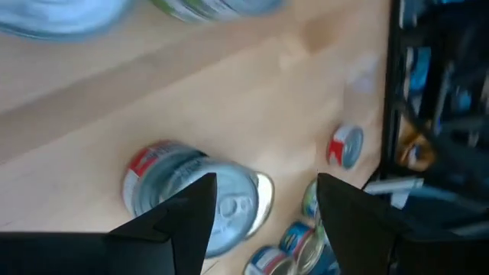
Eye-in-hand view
Tell me whether the red-sided can @ 344,152 is left or right of the silver-lidded can @ 270,263 in the image.
Right.

Moving 20 centimetres along the pointing direction, do the gripper's fingertips overshoot the red-sided can @ 344,152? Write 1 for yes and 0 for no.
0

To reach the red-sided can @ 344,152 in this image, which way should the silver-lidded can @ 270,263 go vertically?
Up.

